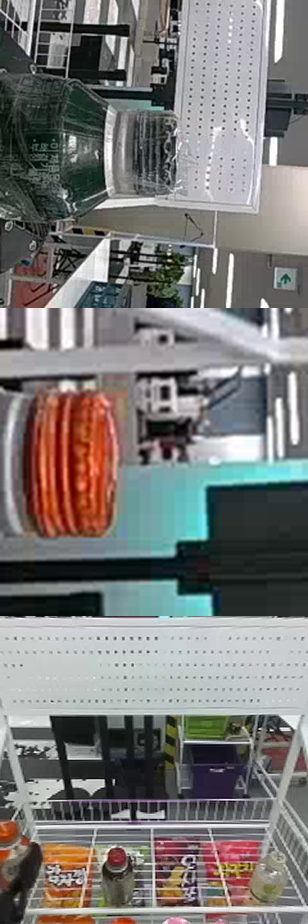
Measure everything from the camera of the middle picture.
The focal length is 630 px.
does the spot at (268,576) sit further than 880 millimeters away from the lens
Yes.
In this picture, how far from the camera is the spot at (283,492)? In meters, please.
Approximately 1.376 meters.
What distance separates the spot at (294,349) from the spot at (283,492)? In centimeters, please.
Approximately 99.9 centimeters.
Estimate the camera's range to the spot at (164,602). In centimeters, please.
Approximately 203.0 centimeters.
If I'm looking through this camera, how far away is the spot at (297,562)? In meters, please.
Approximately 1.318 meters.
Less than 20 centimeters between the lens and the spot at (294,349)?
No.
